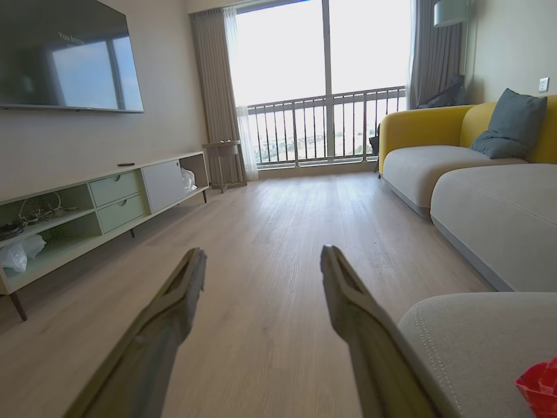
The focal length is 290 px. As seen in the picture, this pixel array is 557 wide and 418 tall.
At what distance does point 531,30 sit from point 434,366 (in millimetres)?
2560

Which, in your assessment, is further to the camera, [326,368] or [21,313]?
[21,313]

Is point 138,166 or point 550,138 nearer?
point 550,138

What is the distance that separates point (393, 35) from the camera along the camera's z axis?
3229 mm

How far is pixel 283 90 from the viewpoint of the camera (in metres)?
3.624

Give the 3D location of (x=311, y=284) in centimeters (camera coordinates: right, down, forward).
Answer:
(13.1, 30.6, 117.8)

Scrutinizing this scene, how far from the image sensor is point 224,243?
65.97 inches

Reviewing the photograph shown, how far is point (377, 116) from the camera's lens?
3.470 meters

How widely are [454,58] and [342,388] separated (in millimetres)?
3377

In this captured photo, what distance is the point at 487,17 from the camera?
244.6cm

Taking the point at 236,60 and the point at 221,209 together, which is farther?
the point at 236,60

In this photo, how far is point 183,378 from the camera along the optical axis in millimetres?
764

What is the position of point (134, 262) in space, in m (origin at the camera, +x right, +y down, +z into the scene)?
(-0.782, 0.294, 1.518)

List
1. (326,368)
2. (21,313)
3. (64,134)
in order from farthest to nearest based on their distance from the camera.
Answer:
(64,134), (21,313), (326,368)

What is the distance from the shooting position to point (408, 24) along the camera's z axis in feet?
10.187

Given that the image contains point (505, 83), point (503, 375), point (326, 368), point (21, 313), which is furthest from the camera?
point (505, 83)

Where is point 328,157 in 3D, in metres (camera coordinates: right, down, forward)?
(0.634, -0.659, 3.723)

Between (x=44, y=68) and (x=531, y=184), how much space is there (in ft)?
7.418

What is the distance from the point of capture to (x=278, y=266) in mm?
1354

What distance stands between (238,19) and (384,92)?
199.5 centimetres

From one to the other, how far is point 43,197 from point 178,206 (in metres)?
1.336

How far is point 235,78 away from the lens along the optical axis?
3370 mm

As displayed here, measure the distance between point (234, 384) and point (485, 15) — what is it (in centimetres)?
330.4
